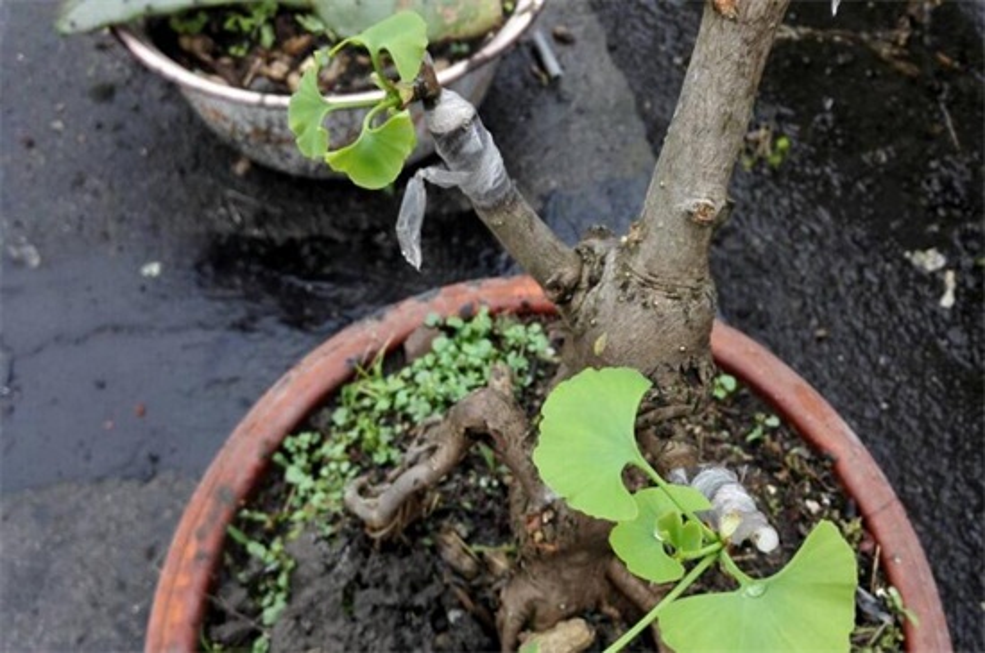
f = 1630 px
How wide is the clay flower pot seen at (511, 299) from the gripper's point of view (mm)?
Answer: 323 mm.
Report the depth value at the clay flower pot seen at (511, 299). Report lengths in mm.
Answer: 858 mm.
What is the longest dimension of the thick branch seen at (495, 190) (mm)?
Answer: 81 mm.
